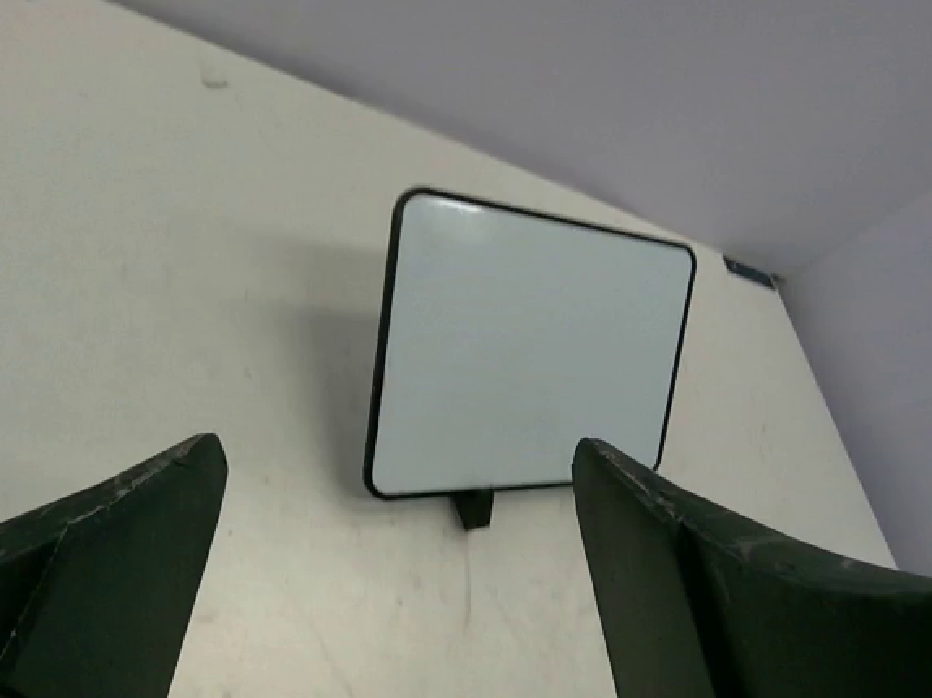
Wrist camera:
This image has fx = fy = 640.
**For alignment with the whiteboard near (533, 325), would you move the gripper left or right? Tell me briefly.**
Pretty sure it's right.

**how far is the whiteboard near (533, 325) in front of gripper along the direction its pointing
(Unit: cm) A rough figure will do. Tell me briefly.**
About 25 centimeters along the axis.

